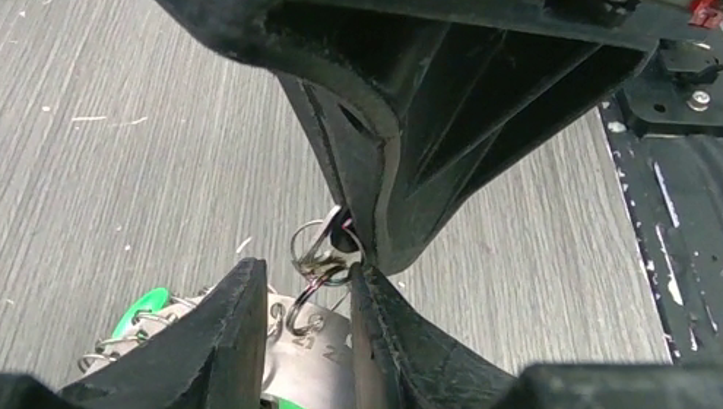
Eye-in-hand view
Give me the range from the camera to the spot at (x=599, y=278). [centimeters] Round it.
28 cm
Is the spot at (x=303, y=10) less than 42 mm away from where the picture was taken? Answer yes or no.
no
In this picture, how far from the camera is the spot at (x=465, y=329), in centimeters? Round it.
26 cm
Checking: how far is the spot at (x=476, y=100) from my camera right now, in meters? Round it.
0.12 m
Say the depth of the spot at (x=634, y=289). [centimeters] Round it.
28 cm
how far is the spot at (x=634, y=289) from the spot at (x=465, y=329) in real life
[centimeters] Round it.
8 cm
